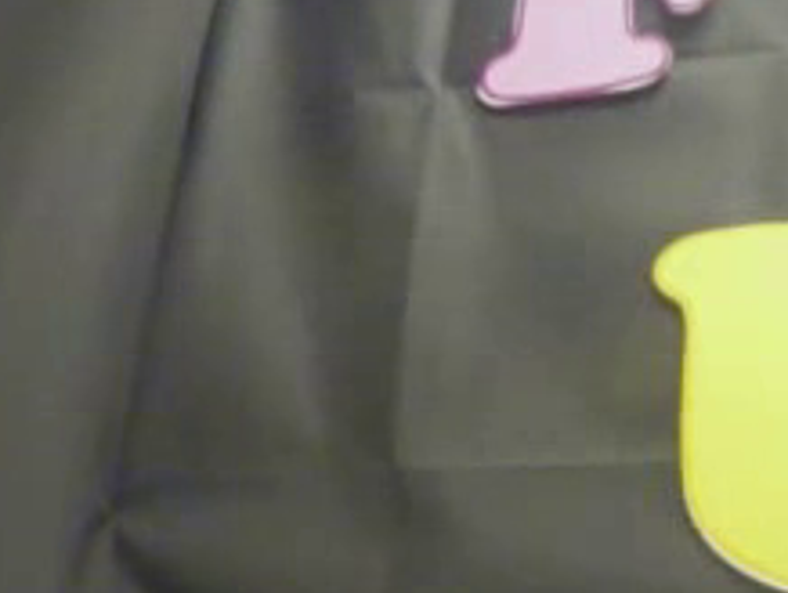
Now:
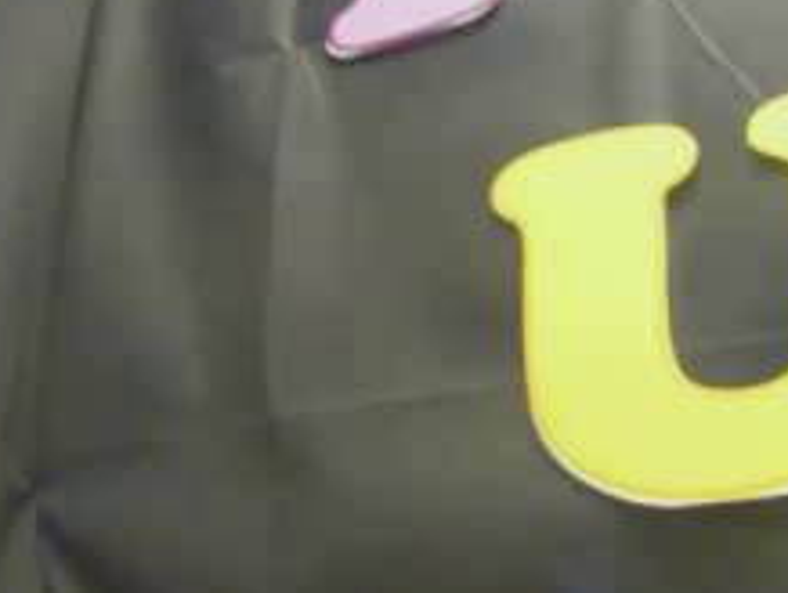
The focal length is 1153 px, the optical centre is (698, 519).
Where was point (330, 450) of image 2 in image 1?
[459, 504]
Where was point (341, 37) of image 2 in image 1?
[495, 86]
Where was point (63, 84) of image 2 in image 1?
[176, 88]
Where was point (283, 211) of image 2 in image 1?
[421, 255]
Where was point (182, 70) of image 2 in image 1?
[316, 93]
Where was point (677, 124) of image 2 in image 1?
out of view
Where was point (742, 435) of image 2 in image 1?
out of view
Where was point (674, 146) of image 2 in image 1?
out of view
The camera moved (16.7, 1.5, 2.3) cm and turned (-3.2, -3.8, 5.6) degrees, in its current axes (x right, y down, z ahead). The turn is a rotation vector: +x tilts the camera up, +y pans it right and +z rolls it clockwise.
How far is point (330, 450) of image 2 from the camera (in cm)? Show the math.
Match in image 1: (459, 504)
Lens distortion: too large to triangulate
Depth ≈ 91.8 cm
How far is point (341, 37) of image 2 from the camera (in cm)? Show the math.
Match in image 1: (495, 86)
Lens distortion: too large to triangulate
Depth ≈ 98.9 cm
